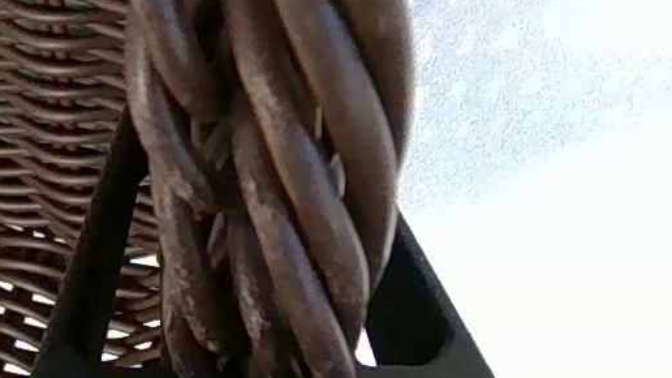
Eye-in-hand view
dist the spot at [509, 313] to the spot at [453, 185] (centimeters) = 5
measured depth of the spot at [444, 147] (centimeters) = 26
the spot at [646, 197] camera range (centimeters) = 26
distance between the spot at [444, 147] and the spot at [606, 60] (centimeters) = 5
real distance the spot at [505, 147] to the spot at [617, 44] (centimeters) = 4
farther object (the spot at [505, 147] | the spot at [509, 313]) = spot at [509, 313]
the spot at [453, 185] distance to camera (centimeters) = 26
